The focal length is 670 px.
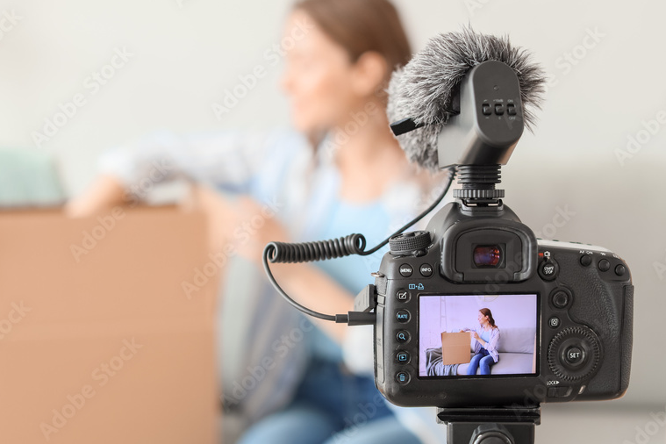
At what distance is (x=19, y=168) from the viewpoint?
1499 mm

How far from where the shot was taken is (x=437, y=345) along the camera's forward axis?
1.65ft

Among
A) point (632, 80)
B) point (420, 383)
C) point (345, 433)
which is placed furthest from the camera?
point (632, 80)

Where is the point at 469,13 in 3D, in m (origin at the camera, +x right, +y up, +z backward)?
(0.28, 0.43, -1.39)

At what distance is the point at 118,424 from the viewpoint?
45.4 inches

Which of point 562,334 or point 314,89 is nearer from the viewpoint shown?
point 562,334

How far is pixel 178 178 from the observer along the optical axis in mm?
1420

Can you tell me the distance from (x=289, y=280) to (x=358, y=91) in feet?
1.25

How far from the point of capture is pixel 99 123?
160cm

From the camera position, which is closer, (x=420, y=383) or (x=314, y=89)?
(x=420, y=383)

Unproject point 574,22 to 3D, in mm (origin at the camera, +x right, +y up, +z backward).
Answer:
(481, 397, -1365)

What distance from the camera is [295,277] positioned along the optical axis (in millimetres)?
1202

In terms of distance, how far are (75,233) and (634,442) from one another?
1.02m

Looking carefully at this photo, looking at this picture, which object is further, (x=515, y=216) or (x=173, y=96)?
(x=173, y=96)

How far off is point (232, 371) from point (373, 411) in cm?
37

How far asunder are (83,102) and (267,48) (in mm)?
465

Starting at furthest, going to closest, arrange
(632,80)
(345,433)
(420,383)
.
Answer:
(632,80) → (345,433) → (420,383)

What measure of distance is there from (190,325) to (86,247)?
8.8 inches

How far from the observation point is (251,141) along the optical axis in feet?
4.70

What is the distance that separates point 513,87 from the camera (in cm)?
48

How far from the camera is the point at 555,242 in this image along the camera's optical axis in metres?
0.53

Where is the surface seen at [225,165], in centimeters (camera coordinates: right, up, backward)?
(-23, 12, -142)

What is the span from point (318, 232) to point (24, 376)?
593mm
